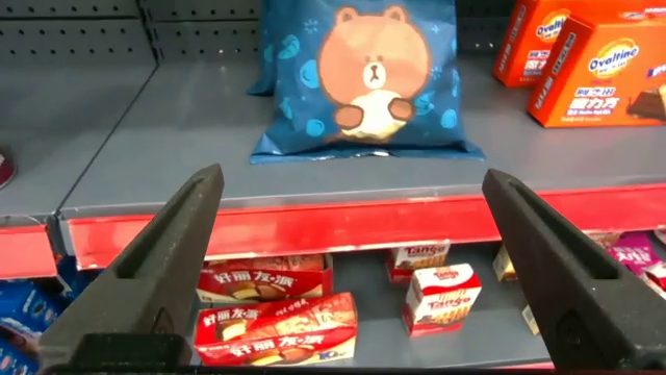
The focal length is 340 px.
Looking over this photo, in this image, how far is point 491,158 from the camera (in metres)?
0.313

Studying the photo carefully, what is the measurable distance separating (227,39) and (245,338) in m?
0.418

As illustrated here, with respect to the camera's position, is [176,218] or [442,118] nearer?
[176,218]

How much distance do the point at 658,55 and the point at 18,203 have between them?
22.08 inches

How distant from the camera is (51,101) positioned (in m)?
0.382

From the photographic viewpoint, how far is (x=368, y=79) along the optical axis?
26.1 cm

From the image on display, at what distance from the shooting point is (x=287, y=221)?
0.888 feet

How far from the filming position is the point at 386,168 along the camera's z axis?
0.989ft

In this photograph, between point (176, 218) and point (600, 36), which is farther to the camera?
point (600, 36)

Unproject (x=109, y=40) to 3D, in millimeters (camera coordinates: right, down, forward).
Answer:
(-284, -188, 438)

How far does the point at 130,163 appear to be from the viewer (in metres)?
0.304

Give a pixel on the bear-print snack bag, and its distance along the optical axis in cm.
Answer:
(358, 72), 25.9 cm

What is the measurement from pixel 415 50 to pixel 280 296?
1.619 ft

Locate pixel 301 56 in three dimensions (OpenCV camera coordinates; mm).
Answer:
(-22, -98, 258)

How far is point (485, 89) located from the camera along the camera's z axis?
422mm

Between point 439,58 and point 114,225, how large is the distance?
28.1 cm

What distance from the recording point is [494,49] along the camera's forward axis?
1.663ft

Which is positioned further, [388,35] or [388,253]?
[388,253]
